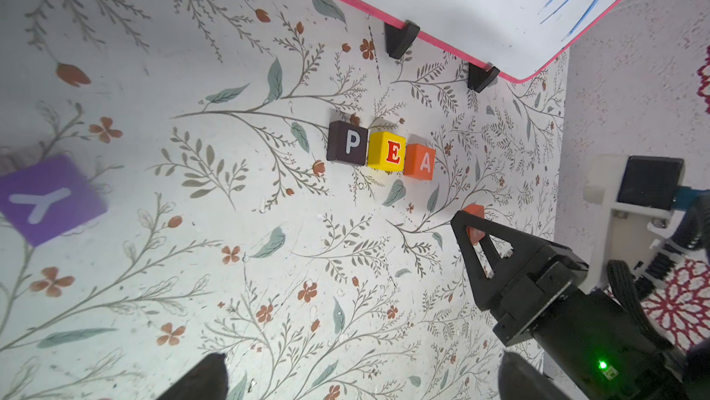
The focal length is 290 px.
Could you tell me the width of the block at x=348, y=137, in centimetres? 3.3 cm
How far away from the viewer does the block at x=348, y=137 sit, in centimetres? 23.2 cm
